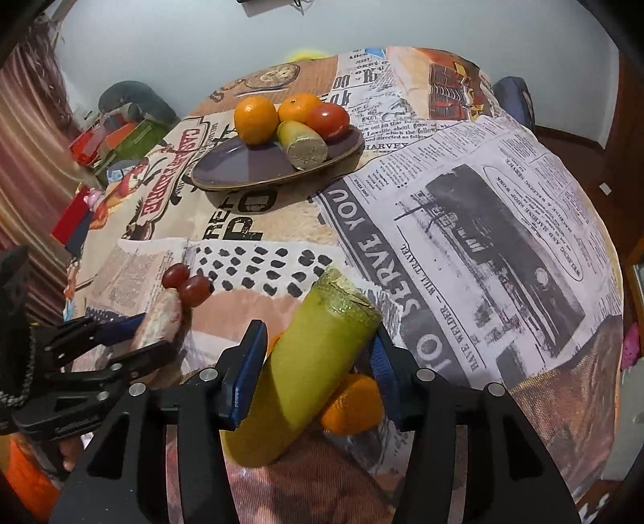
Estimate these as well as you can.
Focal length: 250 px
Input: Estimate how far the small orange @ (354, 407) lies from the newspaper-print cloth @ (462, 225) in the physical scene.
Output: around 5.7 in
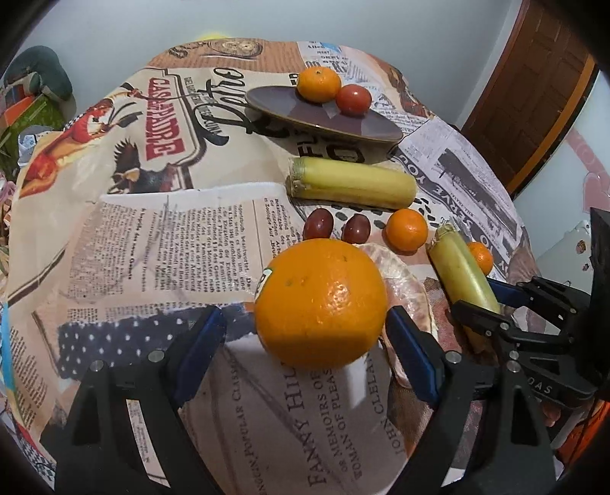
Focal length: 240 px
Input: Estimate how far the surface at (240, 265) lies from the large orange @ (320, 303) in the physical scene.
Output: around 2.8 in
